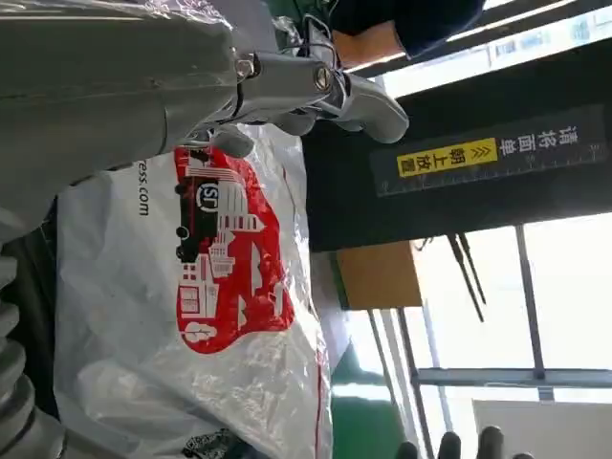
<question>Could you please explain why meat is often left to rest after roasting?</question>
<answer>Resting helps the meat hold on to its juices when it is cut.</answer>
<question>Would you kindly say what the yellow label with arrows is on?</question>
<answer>On the black panel</answer>
<question>Is it the parcel at (219, 363) or the spot at (535, 288) that's closer to the camera?</question>
<answer>parcel at (219, 363)</answer>
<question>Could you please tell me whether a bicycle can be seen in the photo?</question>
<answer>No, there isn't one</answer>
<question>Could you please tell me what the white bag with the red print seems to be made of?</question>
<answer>Thin plastic</answer>
